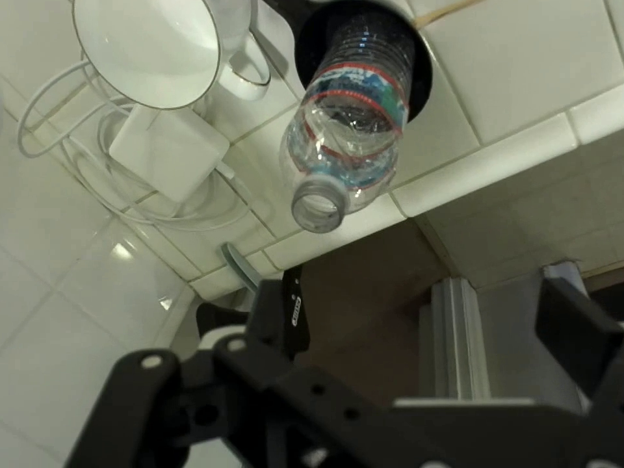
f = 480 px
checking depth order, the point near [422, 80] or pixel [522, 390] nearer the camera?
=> point near [422, 80]
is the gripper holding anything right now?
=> No, I don't see anything held in the gripper.
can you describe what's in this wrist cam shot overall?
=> It's a white tiled counter seen at a tilt, with a clear plastic bottle lying partly in a dark round object. Next to it are a white mug with a dark rim and a white square power adapter with a coiled white cable. Black gripper parts fill the bottom of the frame, with a brownish floor below the counter edge.
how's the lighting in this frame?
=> It's fairly dim and uneven, with a glare spot on the white tiles at left and darker areas below the counter.
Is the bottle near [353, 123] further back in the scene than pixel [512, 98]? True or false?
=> false
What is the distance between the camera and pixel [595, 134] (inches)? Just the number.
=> 14.4
